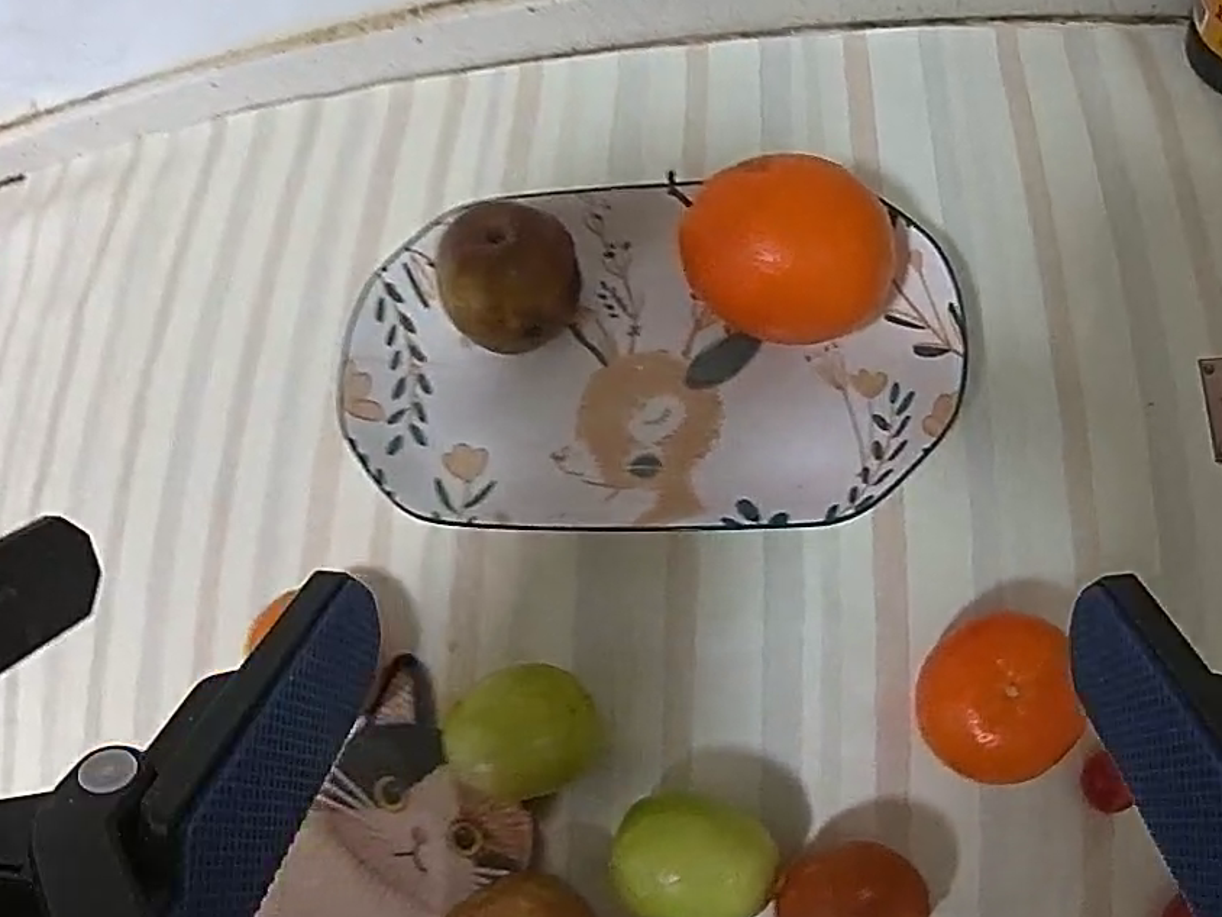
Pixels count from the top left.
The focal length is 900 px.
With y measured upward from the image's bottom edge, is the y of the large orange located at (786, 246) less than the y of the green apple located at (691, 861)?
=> No
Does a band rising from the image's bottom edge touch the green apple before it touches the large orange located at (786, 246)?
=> Yes
